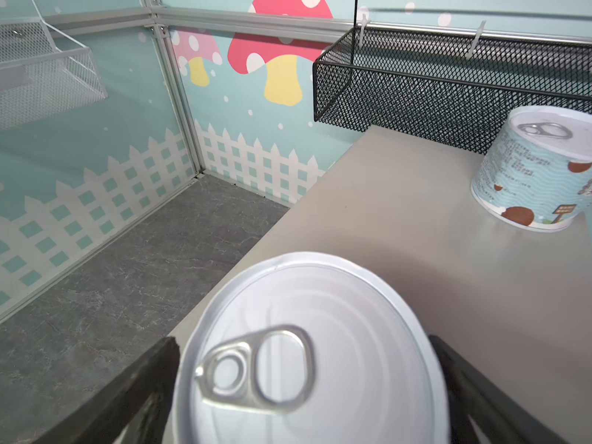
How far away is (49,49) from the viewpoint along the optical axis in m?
0.469

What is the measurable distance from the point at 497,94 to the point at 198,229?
2.157 feet

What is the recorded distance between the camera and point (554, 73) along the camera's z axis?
31.8 centimetres

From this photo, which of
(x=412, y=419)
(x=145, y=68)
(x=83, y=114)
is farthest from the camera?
(x=145, y=68)

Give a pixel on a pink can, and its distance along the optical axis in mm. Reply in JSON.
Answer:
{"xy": [308, 346], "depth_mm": 79}

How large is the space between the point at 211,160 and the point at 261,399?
883 millimetres

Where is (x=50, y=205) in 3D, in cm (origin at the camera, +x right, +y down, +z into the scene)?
(-56.7, -3.6, 58.3)

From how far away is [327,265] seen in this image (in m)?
0.095

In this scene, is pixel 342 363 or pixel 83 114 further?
pixel 83 114

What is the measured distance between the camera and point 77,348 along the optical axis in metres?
0.478

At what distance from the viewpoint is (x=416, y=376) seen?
0.072m

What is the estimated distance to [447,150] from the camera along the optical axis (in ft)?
0.890

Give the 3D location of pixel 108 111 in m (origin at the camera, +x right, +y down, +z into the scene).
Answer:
(-0.466, -0.259, 0.617)

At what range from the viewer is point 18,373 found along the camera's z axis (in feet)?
1.481

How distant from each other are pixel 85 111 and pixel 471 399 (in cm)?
79.3

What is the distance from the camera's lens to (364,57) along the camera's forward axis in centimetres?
42.1

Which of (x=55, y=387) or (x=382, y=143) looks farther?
(x=55, y=387)

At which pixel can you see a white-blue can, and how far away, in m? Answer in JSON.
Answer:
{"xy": [551, 168], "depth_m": 0.161}

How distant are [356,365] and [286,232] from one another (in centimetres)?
12.3
